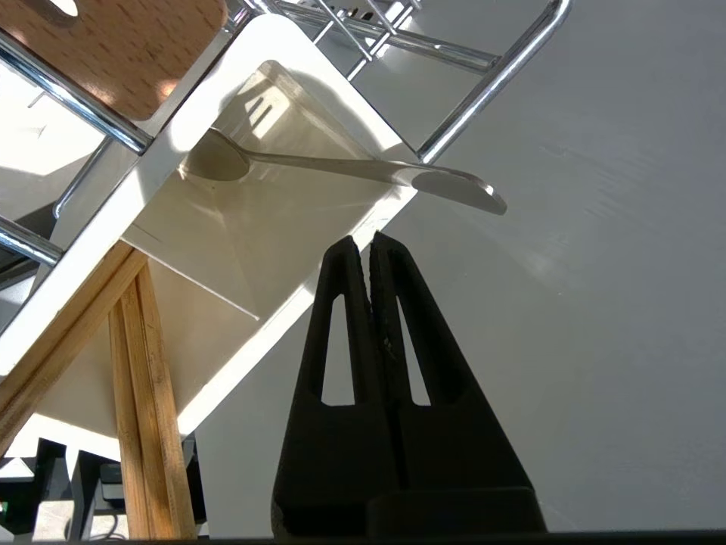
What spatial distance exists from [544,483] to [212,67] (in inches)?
5.99

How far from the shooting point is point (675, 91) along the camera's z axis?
177mm

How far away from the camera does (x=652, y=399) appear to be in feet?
0.464

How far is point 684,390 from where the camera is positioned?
0.138m

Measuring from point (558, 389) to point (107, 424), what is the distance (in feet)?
0.529

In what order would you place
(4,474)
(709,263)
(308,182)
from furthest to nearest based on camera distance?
(4,474), (308,182), (709,263)

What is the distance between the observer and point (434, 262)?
206mm

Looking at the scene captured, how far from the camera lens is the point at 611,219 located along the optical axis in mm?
170

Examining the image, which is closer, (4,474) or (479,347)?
(479,347)

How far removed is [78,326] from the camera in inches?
7.13

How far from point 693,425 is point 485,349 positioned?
6.2 centimetres

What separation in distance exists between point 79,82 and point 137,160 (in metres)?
0.024

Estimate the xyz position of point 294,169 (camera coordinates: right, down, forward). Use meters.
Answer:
(-0.032, -0.046, 0.221)

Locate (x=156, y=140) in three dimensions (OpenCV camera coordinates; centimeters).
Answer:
(-5.8, -3.7, 13.5)

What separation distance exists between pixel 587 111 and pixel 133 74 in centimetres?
16.2

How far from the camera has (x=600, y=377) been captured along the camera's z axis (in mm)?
151

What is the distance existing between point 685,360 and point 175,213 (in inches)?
7.29

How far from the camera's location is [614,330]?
15.4 cm

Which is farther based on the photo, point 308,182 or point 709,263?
point 308,182

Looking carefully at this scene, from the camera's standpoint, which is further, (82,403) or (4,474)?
(4,474)

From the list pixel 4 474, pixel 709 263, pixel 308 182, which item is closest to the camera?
pixel 709 263

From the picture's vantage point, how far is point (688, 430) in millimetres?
134

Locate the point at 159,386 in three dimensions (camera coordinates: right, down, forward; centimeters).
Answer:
(-8.1, 4.5, 18.8)
